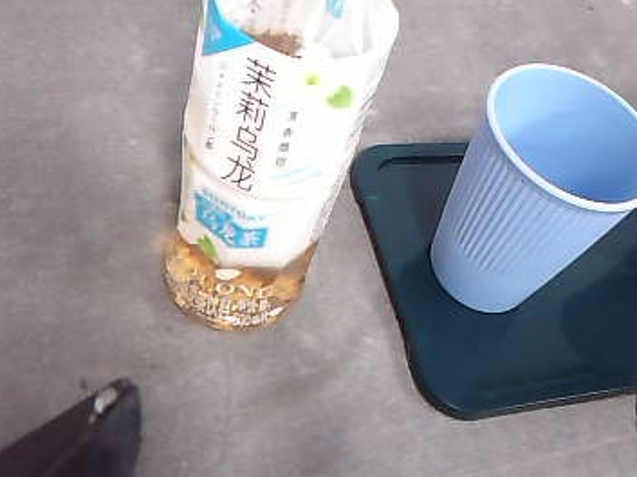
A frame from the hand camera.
Prompt: Cutting a taut straight cable from the camera to each object, which object, the blue cup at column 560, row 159 or the bottle at column 298, row 18, gets the longer cable?
Response: the blue cup

Prompt: In the picture, if the bottle at column 298, row 18 slid a little to the left, would the sideways gap between the bottle at column 298, row 18 and the blue cup widen?
Response: yes

Prompt: If two balls were rolled at equal speed straight from the camera, one to the bottle at column 298, row 18 and one to the blue cup, which object would be hit later, the blue cup or the bottle at column 298, row 18?
Response: the blue cup

Prompt: From the camera's viewpoint, should the bottle at column 298, row 18 be moved right or left to close the sideways gap to the blue cup?
Response: right

